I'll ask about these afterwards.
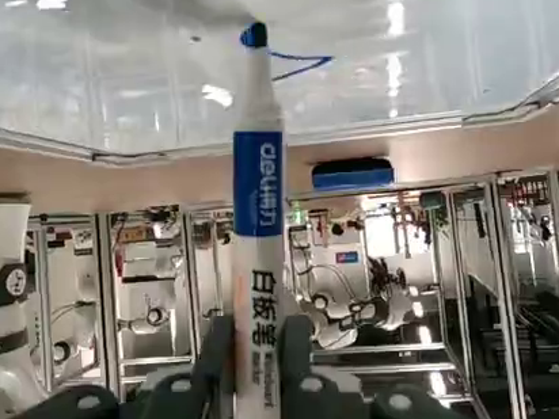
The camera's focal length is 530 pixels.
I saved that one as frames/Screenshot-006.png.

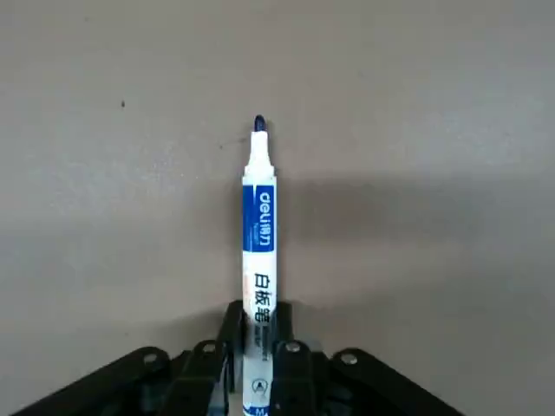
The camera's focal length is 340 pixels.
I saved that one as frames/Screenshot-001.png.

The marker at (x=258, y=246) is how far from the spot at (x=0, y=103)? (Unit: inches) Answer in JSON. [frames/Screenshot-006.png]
{"value_in": 5.4}
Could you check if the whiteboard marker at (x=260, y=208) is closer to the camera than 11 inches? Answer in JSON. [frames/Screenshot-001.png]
{"value": true}
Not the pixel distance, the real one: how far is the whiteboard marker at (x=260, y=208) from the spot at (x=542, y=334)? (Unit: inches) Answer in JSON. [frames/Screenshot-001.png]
{"value_in": 5.9}
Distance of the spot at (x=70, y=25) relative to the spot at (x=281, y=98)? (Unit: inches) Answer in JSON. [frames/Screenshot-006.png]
{"value_in": 4.9}
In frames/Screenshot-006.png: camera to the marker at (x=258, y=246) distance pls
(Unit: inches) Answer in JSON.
{"value_in": 5.5}
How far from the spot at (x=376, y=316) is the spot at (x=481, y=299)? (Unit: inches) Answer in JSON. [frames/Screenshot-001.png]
{"value_in": 2.0}
